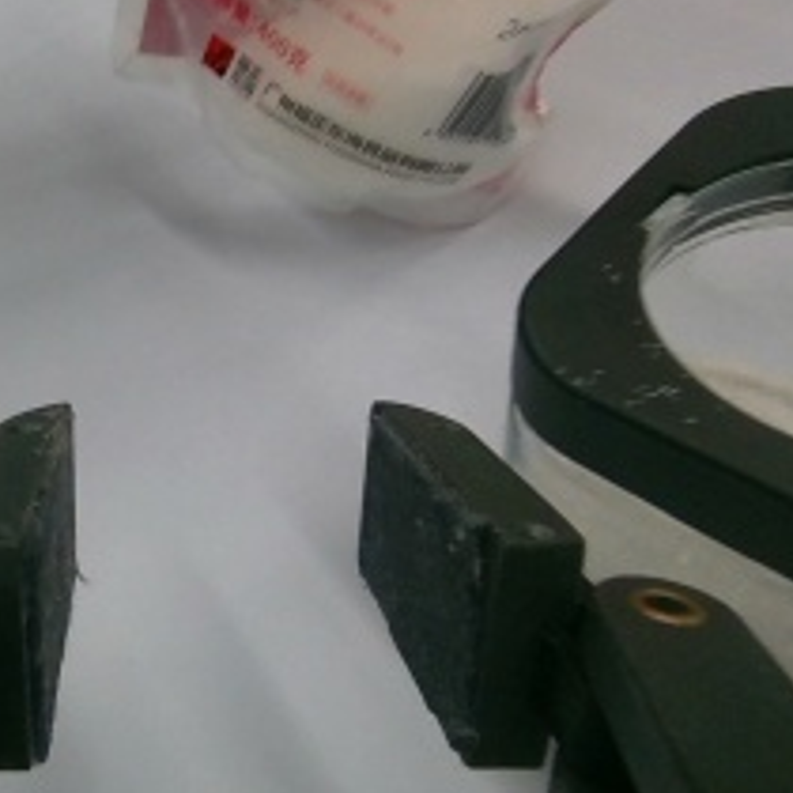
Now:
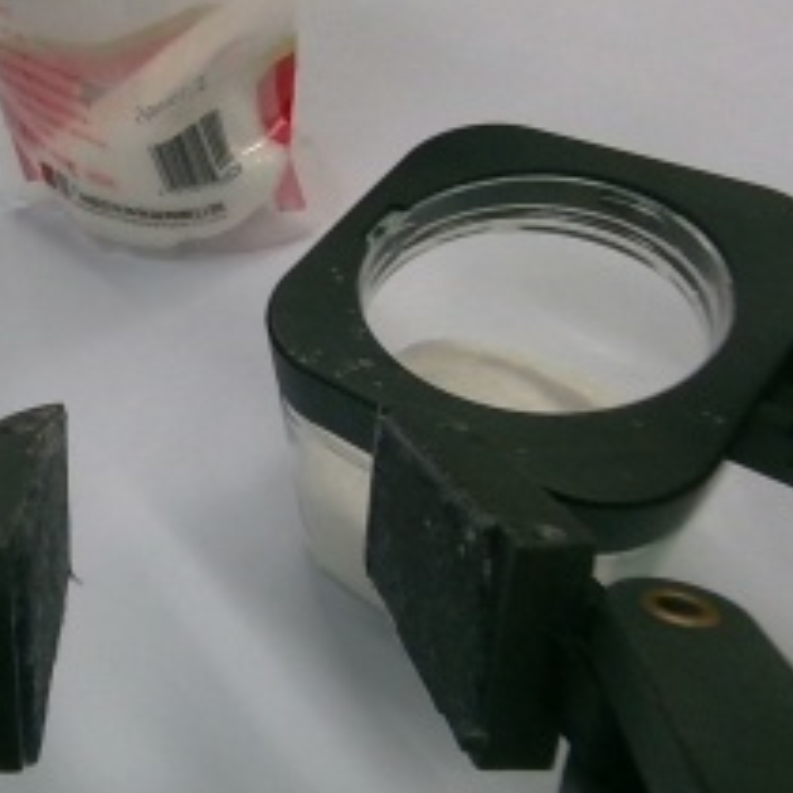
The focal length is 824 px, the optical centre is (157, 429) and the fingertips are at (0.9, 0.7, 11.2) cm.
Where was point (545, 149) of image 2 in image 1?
out of view
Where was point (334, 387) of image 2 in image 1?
[622, 419]
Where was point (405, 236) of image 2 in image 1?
[689, 225]
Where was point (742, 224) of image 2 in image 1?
out of view
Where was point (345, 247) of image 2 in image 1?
[616, 237]
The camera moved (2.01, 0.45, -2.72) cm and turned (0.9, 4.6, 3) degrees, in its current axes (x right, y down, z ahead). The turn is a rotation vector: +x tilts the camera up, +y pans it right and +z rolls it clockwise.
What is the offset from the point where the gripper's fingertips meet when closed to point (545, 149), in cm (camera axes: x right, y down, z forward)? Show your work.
In image 1: out of view, so can't triangulate
Depth: about 15.4 cm
Right of the camera = (x - centre x) * depth / focal length = (545 - 157) * 15.4 / 824 = 7.3 cm
Down from the camera = (y - centre y) * depth / focal length = (149 - 429) * 15.4 / 824 = -5.2 cm
Offset = (right, down, depth) - fingertips = (7.3, -5.2, 15.4) - (0.9, 0.7, 11.2) = (6.4, -5.9, 4.2) cm
Between the fingers? no
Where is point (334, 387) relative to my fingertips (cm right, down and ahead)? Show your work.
In image 1: (622, 419)
Lens distortion: small
Corrected for the turn = (622, 419) rotated by (-0.9, -4.6, -3) degrees = (538, 410)
Shift in x = 538 - 334 = 204 px
Pixels from centre = 538 - 157 = 381 px
Depth = (focal length * move right - pixels from centre * move ahead) / shift = (824 * 2.01 - 381 * (-2.72)) / 204 = (1656.24 - (-1036.32)) / 204 = 2692.56 / 204 = 13.2 cm
Right of the camera = (x - centre x) * depth / focal length = (334 - 157) * 13.2 / 824 = 2.8 cm
Down from the camera = (y - centre y) * depth / focal length = (387 - 429) * 13.2 / 824 = -0.7 cm
Offset = (right, down, depth) - fingertips = (2.8, -0.7, 13.2) - (0.9, 0.7, 11.2) = (1.9, -1.4, 2.0) cm
Between the fingers? no
